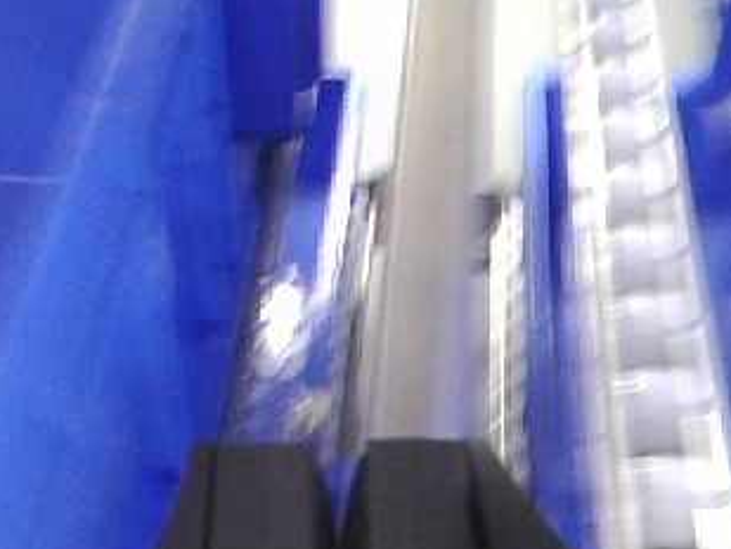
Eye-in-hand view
Q: i need the depth for the grey rail at pixel (x=429, y=102)
Use mm. A rough figure will do.
A: 529 millimetres
Q: Give me the direct distance from the spot at (x=609, y=308) to the grey rail at pixel (x=429, y=102). Use mm. A rough figure will do.
A: 131 millimetres
Q: closer to camera: the spot at (x=668, y=188) or the spot at (x=159, y=358)?
A: the spot at (x=159, y=358)
Q: How far is the spot at (x=159, y=358) from the spot at (x=81, y=405) (mm)? A rough figure will do.
A: 98 millimetres
Q: In terms of distance to the camera, which is greater: the spot at (x=81, y=405) or the spot at (x=10, y=22)?
A: the spot at (x=10, y=22)
Q: For this image, is the spot at (x=197, y=152) less than 500 millimetres away from the camera? True or false?
A: true
Q: farther from camera: the spot at (x=609, y=308) or the spot at (x=188, y=353)?
A: the spot at (x=609, y=308)
